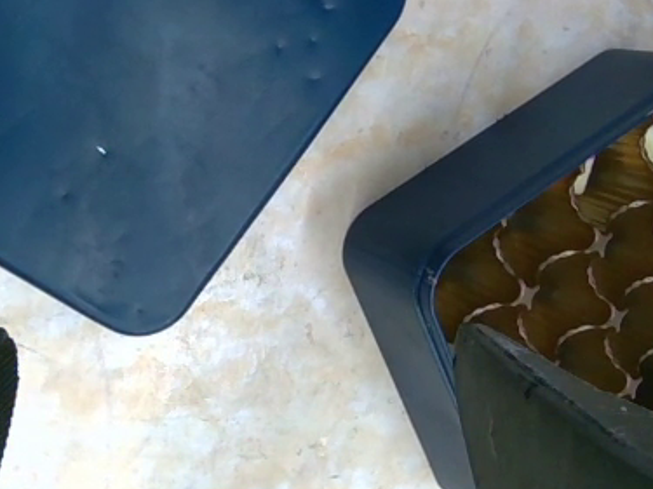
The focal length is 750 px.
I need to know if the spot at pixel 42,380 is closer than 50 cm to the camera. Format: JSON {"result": true}
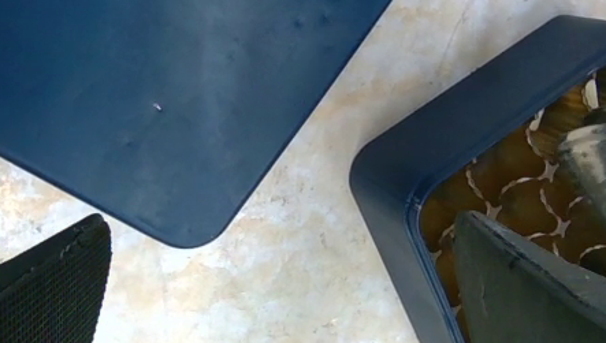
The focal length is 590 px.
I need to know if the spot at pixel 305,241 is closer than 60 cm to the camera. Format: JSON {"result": true}
